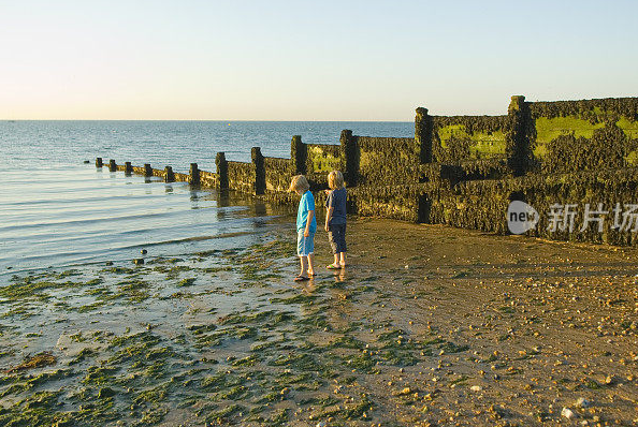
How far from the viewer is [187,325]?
773 cm

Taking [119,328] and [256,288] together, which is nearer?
[119,328]

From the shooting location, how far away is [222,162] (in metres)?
25.7

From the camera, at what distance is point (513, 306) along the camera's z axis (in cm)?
772

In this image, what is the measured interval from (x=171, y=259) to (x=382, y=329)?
268 inches

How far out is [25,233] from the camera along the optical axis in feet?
54.1

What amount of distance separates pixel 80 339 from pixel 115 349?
75 cm

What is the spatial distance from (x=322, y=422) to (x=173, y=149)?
7805cm

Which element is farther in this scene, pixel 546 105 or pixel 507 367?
pixel 546 105

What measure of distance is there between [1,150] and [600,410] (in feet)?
256

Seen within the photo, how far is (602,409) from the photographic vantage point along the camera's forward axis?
4.86 meters

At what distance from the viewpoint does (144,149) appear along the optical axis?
259ft

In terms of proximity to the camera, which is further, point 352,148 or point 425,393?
point 352,148

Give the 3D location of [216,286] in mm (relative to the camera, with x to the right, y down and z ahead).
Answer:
(-1813, 1301, 9732)

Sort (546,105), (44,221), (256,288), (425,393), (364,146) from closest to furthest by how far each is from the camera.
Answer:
1. (425,393)
2. (256,288)
3. (546,105)
4. (364,146)
5. (44,221)

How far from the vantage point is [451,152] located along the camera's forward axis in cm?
1319

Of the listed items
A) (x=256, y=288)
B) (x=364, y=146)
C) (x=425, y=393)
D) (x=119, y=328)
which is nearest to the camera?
(x=425, y=393)

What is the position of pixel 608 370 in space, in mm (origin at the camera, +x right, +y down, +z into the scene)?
(2927, 1593, 5590)

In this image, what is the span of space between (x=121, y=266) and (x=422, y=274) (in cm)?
644

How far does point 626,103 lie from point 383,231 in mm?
5905

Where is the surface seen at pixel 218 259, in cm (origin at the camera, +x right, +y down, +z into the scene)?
(-222, 101, 1218)

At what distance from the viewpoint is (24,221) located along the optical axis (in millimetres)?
18612

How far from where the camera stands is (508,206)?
12.1m
